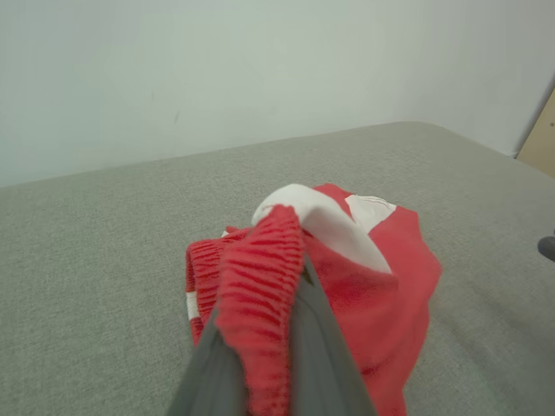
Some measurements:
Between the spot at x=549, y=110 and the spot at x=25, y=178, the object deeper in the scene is the spot at x=549, y=110.
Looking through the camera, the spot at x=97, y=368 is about 16 cm away.
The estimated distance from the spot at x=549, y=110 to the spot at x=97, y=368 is 139 cm.
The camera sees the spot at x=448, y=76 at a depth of 78 cm.
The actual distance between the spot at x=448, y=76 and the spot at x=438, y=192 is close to 56 cm.
